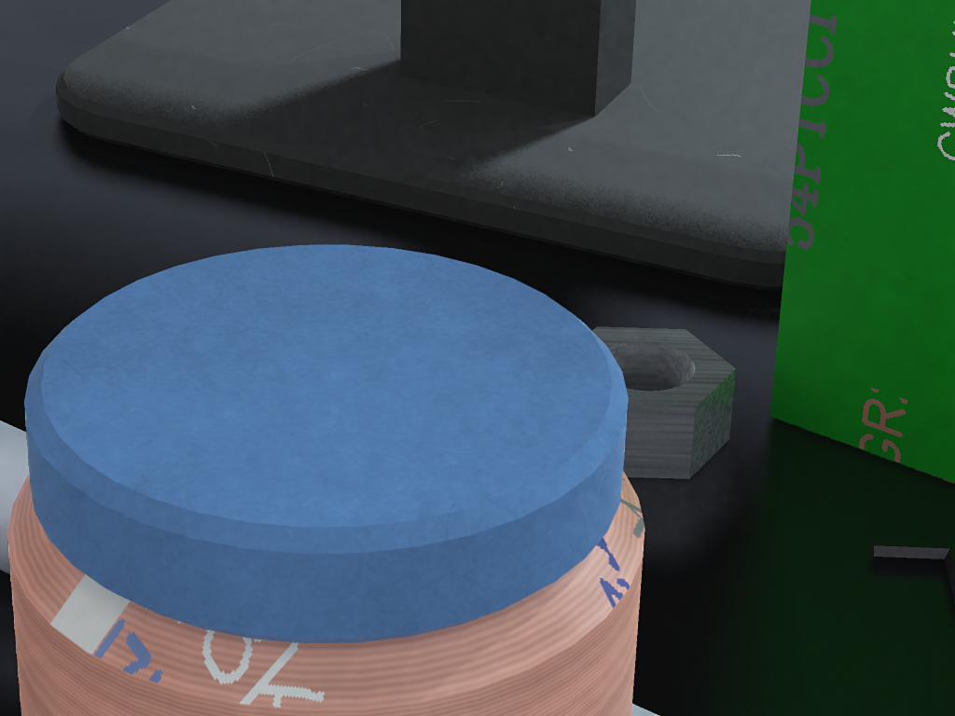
(1) When you look at this picture and think about how far things are from the camera, which would you say is nearer, the point at (519, 400) or the point at (793, 462)?
Solution: The point at (519, 400)
(2) Depth of the point at (76, 120) from the viewer, in cm?
Solution: 63.2 cm
(3) Could you estimate how far the jar at (326, 498) is from the camera, in cm?
Solution: 26.5 cm
